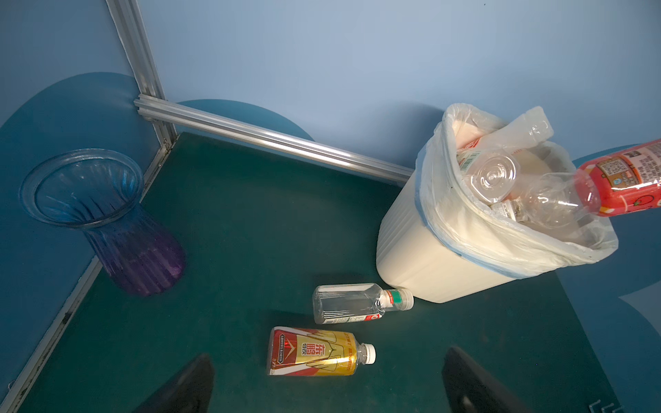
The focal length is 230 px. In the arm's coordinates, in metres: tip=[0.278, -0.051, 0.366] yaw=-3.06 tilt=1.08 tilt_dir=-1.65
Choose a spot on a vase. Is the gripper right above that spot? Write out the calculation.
Vase: at (103, 221)
Where the gripper would land: (264, 381)
Gap right in the picture: about -0.203 m
Gap up in the picture: about 0.136 m
Picture right, in the arm's axes = (cos(yaw), sin(yaw)) = (cos(-3.06), sin(-3.06)) = (-0.997, -0.082)
Picture up, in the arm's axes = (-sin(yaw), cos(yaw)) = (0.082, -0.997)
Move = gap right * picture right + gap up * picture up = -0.203 * (-0.997, -0.082) + 0.136 * (0.082, -0.997) = (0.214, -0.119) m
New position = tip + move = (0.278, -0.051) + (0.214, -0.119) = (0.492, -0.170) m
Length of the move = sqrt(0.214^2 + (-0.119)^2) = 0.245 m
Lined up (within 0.02 m)? 0.245 >= 0.02, so no
